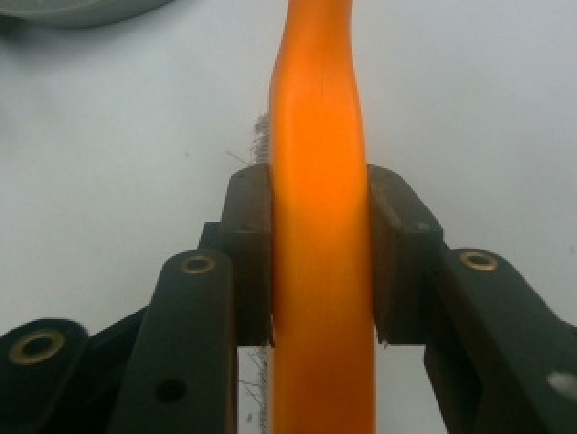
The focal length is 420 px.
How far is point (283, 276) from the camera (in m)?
0.09
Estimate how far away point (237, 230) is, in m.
0.08
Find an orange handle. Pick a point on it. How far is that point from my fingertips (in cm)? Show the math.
Where the fingertips would meet: pixel (314, 236), depth ≈ 11.2 cm
Orange handle: pixel (323, 354), depth ≈ 8.6 cm
Ahead = object depth - fingertip depth = 8.6 - 11.2 = -2.6 cm
Right of the fingertips ≈ 0.0 cm
Down from the fingertips ≈ 2.3 cm
Straight-line distance = √(ahead² + right² + down²) = √((-2.6)² + 0.0² + 2.3²) = 3.5 cm
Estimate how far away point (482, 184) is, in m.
0.21
